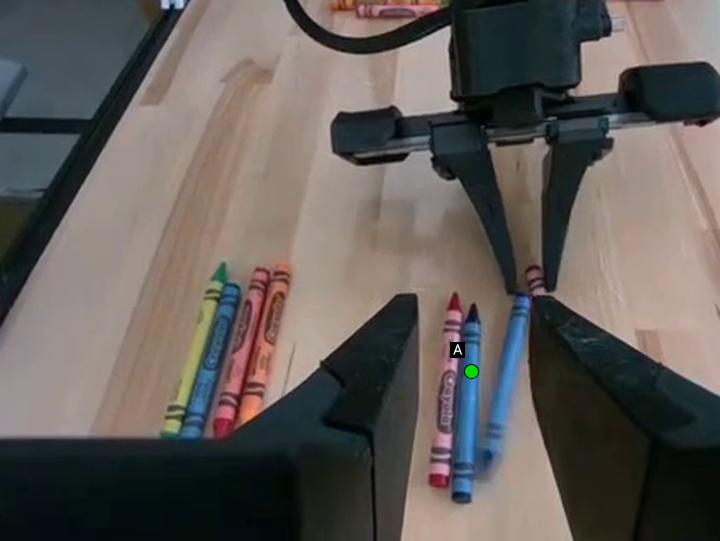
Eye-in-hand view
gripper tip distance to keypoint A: 15 centimetres
